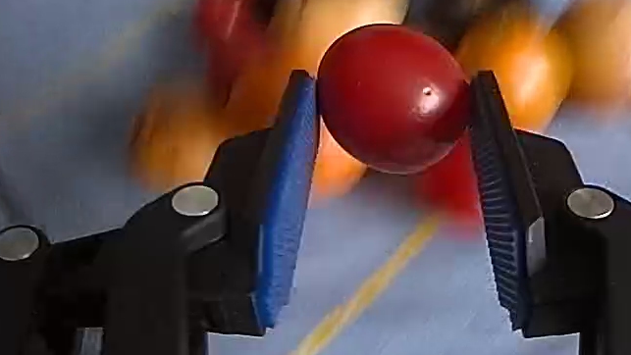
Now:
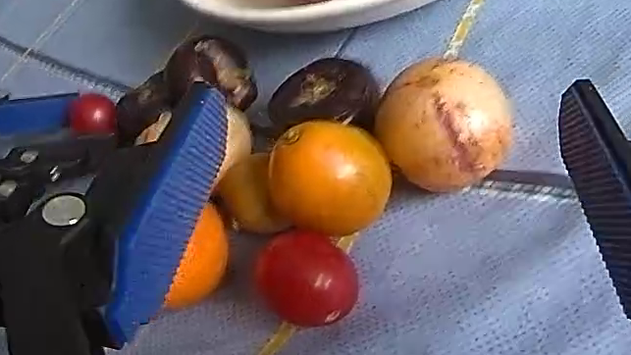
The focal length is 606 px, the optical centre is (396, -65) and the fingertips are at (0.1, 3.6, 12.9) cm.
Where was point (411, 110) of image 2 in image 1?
[603, 26]
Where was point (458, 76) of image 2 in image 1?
out of view
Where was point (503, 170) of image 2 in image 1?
out of view
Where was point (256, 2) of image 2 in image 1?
out of view
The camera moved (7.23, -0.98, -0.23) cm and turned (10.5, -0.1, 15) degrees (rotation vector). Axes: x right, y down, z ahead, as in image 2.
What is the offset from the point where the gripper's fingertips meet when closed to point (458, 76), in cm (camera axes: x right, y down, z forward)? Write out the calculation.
In image 1: out of view, so can't triangulate
Depth ≈ 18.4 cm
Right of the camera = (x - centre x) × depth / focal length = (458 - 396) × 18.4 / 606 = 1.9 cm
Down from the camera = (y - centre y) × depth / focal length = (76 - (-65)) × 18.4 / 606 = 4.3 cm
Offset = (right, down, depth) - fingertips = (1.9, 4.3, 18.4) - (0.1, 3.6, 12.9) = (1.8, 0.7, 5.5) cm
Between the fingers? no
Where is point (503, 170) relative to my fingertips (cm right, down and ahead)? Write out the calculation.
In image 1: out of view, so can't triangulate
Depth ≈ 18.5 cm
Right of the camera ≈ 3.5 cm
Down from the camera ≈ 7.7 cm
Offset = (right, down, depth) - fingertips = (3.5, 7.7, 18.5) - (0.1, 3.6, 12.9) = (3.4, 4.1, 5.6) cm
Between the fingers? no
